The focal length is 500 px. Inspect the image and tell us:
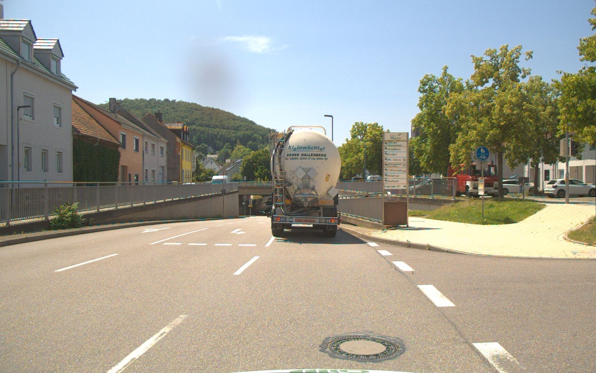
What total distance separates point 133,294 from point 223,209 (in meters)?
59.9

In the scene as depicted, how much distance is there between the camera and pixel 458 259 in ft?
36.9

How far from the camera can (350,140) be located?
68479 mm

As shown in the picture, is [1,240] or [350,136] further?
[350,136]

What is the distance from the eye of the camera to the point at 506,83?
96.6ft

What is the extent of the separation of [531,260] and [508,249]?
206 centimetres

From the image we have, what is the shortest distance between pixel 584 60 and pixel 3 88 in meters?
26.5

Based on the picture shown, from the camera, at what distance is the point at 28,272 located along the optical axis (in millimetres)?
9122

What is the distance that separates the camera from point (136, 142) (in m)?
53.1

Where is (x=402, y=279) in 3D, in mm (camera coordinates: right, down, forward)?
(1697, 1562, 8554)

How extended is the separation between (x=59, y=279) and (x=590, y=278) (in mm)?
8770

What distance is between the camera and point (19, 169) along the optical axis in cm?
2722

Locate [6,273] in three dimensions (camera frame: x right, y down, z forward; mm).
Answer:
(-5386, 1562, 9093)

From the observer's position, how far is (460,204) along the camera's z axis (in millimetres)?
28858

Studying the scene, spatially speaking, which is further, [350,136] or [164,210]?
[350,136]

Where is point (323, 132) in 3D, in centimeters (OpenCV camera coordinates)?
(73, -170, 1746)

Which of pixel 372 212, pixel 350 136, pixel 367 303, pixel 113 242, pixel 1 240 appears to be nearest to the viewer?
pixel 367 303

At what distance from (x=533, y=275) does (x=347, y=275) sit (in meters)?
3.15

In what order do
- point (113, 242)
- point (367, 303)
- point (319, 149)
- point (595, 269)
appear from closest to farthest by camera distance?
point (367, 303) → point (595, 269) → point (113, 242) → point (319, 149)

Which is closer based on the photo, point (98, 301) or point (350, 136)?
point (98, 301)

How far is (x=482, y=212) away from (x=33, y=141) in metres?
24.9

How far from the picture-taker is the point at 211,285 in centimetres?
794

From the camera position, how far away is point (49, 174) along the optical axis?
31245 mm
